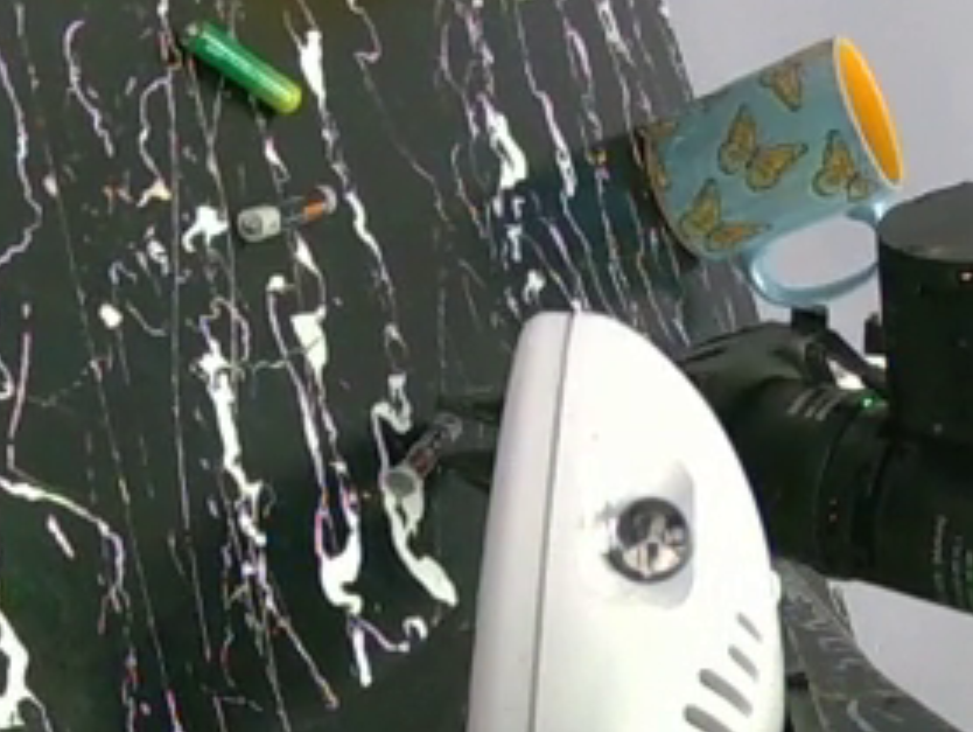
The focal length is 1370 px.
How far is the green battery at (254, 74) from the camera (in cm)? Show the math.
Actual size ≈ 4.3 cm
Opposite edges: (186, 29), (300, 105)
Apparent size = √((300 − 186)² + (105 − 29)²) = 137 px
Depth = focal length × actual size / apparent size = 1370 × 4.3 / 137 = 43.0 cm
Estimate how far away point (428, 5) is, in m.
0.565
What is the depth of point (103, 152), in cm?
37.1
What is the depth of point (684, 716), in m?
0.081
